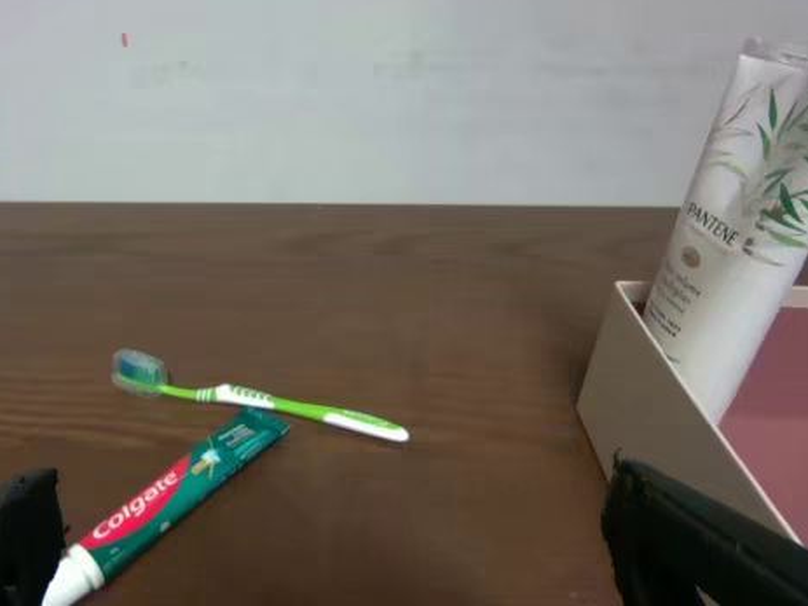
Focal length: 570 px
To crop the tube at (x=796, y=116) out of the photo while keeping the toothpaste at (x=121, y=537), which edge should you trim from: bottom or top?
top
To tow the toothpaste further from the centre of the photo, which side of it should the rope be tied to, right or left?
left
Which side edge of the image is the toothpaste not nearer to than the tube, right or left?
right
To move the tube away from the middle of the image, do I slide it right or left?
right
